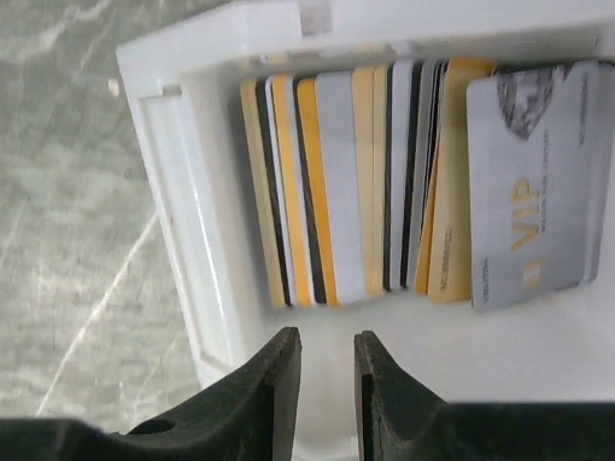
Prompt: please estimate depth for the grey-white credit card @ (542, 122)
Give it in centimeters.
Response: approx. 16.7 cm

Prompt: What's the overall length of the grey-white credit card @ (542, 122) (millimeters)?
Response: approx. 86 mm

